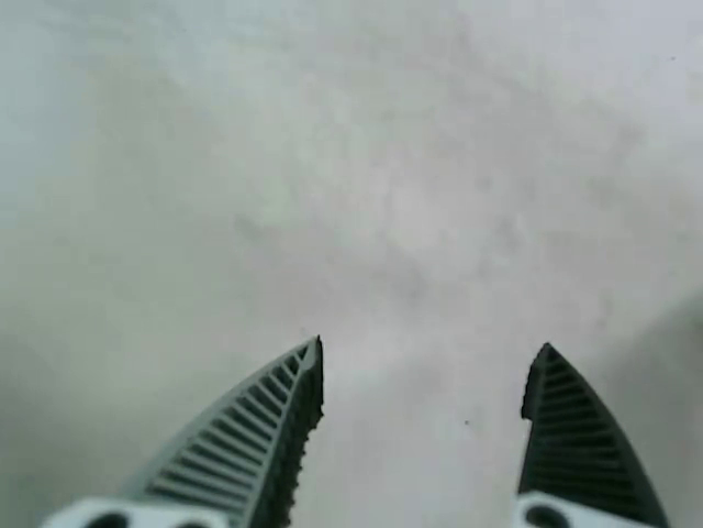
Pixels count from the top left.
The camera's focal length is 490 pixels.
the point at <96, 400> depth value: 162 mm
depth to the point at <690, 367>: 143 mm
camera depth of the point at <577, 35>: 143 mm
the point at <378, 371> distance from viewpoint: 152 mm
